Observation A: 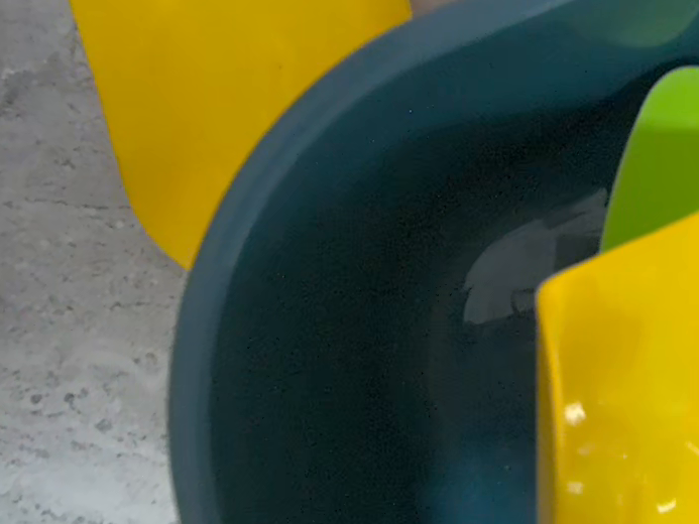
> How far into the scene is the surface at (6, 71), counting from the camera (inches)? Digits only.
7.2
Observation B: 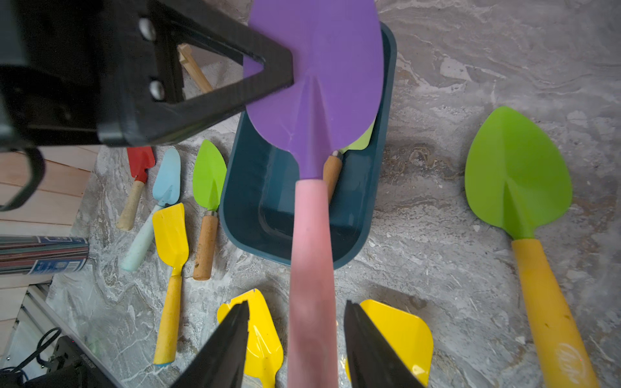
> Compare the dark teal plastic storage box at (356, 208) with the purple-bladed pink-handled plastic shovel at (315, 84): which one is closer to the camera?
purple-bladed pink-handled plastic shovel
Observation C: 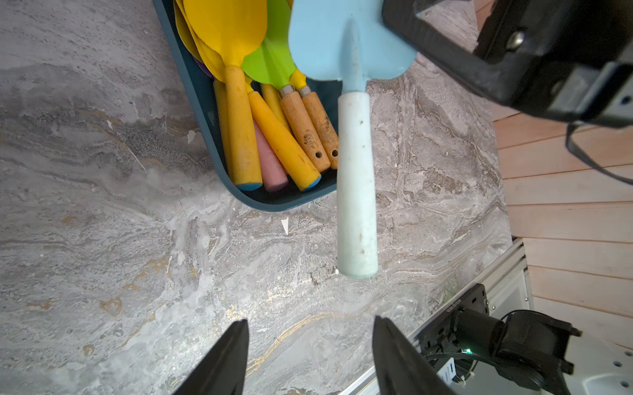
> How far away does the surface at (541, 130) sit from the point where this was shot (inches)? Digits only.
18.7
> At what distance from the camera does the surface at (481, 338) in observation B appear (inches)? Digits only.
7.4
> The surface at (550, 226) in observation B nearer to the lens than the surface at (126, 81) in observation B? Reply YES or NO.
NO
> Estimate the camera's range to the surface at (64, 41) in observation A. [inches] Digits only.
7.0
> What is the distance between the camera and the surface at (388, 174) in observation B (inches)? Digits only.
9.7
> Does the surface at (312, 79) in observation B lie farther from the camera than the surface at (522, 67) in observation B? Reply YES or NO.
NO
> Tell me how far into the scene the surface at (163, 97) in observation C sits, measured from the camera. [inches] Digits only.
8.2
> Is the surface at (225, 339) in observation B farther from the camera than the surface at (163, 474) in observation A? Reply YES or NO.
NO
